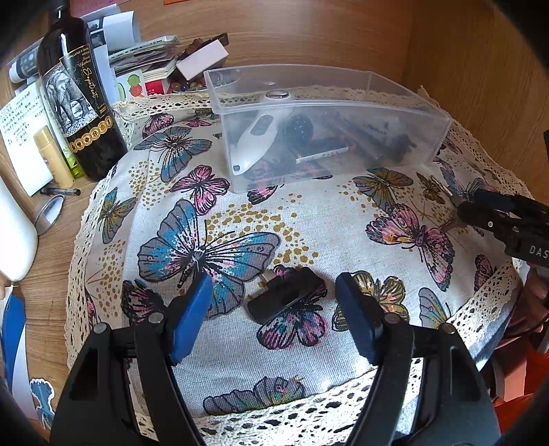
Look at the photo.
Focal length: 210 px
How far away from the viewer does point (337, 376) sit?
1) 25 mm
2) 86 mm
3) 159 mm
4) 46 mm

2)

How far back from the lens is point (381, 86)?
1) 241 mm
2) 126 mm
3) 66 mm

1)

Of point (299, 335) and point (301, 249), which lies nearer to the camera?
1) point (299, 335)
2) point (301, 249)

1)

